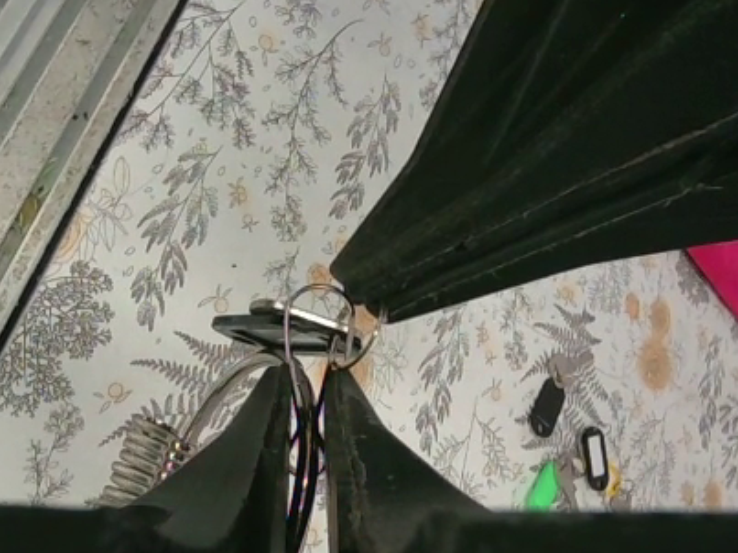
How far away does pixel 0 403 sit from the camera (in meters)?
0.319

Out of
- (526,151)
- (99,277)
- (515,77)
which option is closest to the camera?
(526,151)

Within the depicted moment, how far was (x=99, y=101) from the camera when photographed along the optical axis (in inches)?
14.21

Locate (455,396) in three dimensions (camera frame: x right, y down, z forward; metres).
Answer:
(0.057, 0.080, 0.482)

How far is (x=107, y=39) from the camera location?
1.202 feet

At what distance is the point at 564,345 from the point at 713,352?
0.203m

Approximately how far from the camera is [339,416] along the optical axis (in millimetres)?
119

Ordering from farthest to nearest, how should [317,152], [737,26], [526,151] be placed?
1. [317,152]
2. [526,151]
3. [737,26]

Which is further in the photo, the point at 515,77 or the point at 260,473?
the point at 515,77

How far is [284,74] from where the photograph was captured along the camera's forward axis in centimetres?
42.9

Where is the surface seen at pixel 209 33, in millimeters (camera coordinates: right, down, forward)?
(-90, -137, 402)

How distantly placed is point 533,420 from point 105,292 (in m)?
0.315

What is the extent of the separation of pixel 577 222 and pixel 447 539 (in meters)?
0.084

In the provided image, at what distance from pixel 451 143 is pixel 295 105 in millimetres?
307

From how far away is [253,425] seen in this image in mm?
107

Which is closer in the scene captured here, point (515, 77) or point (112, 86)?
point (515, 77)

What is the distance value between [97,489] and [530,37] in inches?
11.75

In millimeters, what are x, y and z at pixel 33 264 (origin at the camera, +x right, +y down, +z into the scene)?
(-161, -6, 334)

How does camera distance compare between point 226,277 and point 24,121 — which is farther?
point 226,277

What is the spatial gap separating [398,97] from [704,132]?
0.392 m

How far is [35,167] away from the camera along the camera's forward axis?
339 millimetres

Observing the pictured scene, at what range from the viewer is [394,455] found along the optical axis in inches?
3.80

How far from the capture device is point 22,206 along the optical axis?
0.334 metres
